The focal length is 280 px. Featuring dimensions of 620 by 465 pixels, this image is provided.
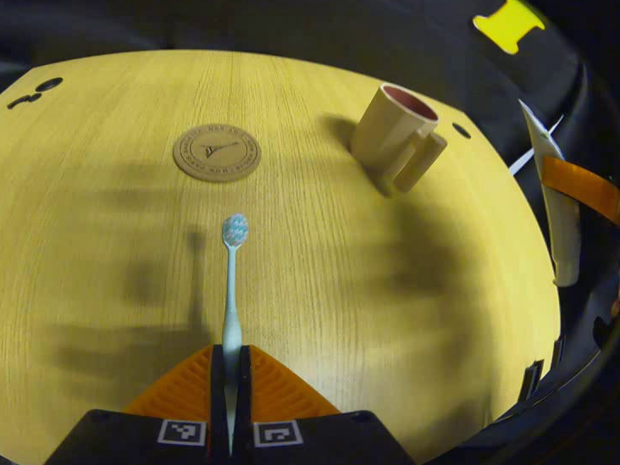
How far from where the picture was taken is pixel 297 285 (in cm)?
21.6

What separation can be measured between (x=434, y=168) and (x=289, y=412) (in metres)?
0.413

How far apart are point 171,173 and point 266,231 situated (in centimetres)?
11.2

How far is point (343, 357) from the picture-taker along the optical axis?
0.650 ft

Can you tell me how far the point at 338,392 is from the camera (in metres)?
0.182

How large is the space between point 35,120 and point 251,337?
1.354ft

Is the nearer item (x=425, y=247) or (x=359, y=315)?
(x=359, y=315)

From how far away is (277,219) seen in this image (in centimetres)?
24.1

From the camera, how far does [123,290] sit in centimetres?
16.1

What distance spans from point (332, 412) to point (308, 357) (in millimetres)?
115

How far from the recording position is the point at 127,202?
7.67 inches

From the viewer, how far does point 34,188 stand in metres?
0.159

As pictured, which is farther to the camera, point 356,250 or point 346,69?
point 346,69

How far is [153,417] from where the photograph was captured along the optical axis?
0.179 feet

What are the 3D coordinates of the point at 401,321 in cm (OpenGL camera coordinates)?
(9.0, -9.1, -23.4)

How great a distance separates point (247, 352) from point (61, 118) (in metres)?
0.381

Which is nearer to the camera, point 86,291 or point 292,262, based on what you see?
point 86,291

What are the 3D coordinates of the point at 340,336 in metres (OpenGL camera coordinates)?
(0.029, -0.094, -0.207)

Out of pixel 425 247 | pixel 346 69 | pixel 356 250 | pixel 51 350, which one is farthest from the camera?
pixel 346 69

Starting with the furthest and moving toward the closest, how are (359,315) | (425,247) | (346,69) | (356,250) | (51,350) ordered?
(346,69)
(425,247)
(356,250)
(359,315)
(51,350)

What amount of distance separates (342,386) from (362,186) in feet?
0.753

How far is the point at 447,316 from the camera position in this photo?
25.6 centimetres

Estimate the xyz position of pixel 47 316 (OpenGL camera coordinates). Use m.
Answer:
(-0.190, -0.076, -0.122)
